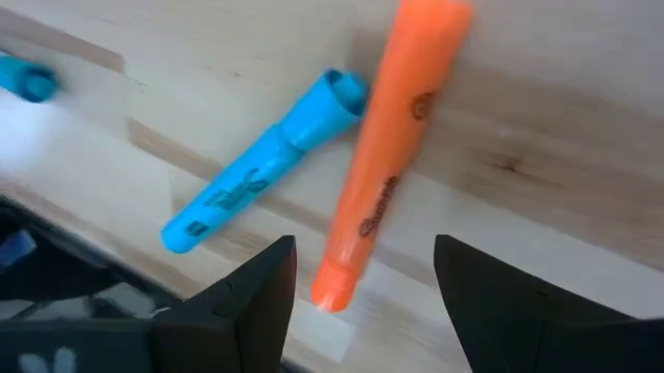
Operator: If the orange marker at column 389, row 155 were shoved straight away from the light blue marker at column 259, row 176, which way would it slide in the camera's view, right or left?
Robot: Right.
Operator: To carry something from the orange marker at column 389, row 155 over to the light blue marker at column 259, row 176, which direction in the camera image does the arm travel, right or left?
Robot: Left.
